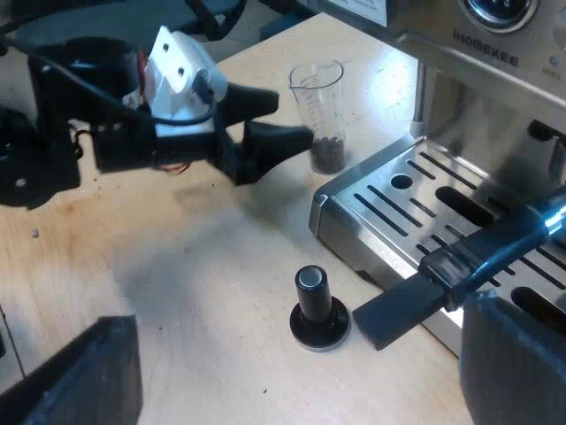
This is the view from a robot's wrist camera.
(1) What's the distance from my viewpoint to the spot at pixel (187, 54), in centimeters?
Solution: The spot at pixel (187, 54) sits about 41.3 cm away.
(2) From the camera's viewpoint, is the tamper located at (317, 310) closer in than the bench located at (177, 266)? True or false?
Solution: true
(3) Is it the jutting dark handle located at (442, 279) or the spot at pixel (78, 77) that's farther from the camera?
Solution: I'd go with the spot at pixel (78, 77).
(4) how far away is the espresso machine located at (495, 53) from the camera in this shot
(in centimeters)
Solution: Estimated at 24.5 cm.
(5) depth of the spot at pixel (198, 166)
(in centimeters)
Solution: It's about 62.5 cm away.
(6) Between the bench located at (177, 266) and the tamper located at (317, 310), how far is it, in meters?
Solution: Around 0.170 m.
